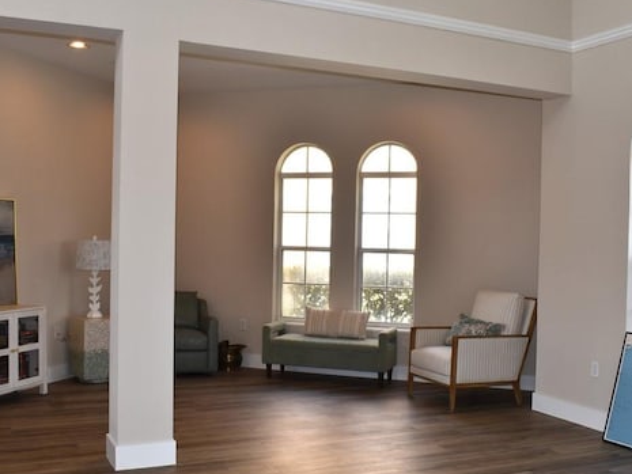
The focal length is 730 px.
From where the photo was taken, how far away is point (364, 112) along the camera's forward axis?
24.5 feet

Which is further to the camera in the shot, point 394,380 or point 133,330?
point 394,380

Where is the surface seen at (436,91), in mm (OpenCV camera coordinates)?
(1187, -1426, 7227)

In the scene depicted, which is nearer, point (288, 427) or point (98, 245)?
point (288, 427)

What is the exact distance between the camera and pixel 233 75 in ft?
23.4

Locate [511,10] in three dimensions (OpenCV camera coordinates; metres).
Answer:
(1.44, -1.67, 5.43)

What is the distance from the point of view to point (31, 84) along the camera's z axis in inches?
258

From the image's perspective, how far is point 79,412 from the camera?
565 centimetres

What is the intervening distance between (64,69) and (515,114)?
4251 millimetres

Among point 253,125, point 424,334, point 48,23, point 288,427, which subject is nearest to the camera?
point 48,23

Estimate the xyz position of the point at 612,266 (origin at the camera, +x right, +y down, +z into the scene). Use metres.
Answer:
(2.18, 0.22, 5.38)

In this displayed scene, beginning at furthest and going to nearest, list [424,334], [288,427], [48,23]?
[424,334] > [288,427] > [48,23]

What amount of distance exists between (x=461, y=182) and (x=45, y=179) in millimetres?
3912

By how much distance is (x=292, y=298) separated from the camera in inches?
308

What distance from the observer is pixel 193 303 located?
7561 mm

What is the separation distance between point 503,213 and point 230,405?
3.10m

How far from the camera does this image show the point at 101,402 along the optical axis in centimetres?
600

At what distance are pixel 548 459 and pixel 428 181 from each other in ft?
10.8

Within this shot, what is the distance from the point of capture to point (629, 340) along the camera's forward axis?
16.9ft

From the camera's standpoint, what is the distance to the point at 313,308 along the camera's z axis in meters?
7.47

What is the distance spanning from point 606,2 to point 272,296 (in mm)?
4211

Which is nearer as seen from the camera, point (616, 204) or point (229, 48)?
point (229, 48)

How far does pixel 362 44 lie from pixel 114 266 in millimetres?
2150
